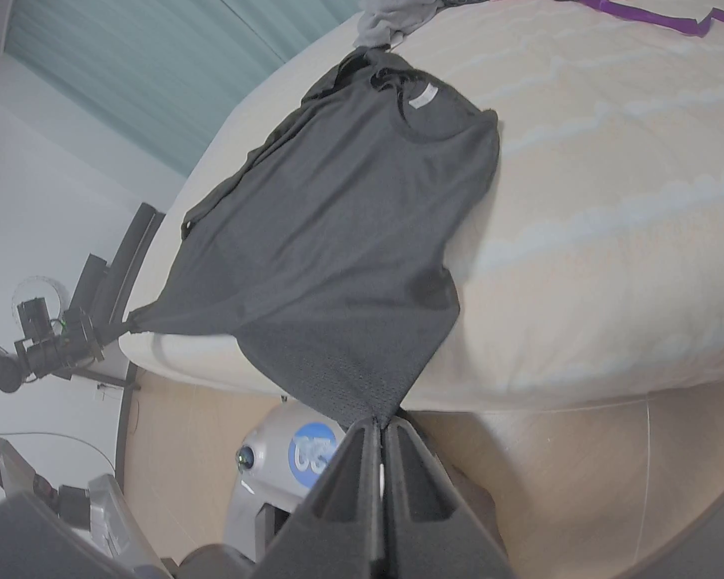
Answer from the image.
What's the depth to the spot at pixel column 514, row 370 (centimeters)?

11.3 centimeters.

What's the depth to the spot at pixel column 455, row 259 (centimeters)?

13.6 centimeters.

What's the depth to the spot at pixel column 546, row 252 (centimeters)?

10.9 centimeters.

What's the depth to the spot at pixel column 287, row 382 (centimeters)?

15.4 centimeters.

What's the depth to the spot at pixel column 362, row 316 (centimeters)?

14.5 centimeters.

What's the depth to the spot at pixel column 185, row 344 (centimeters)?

32.3 centimeters.

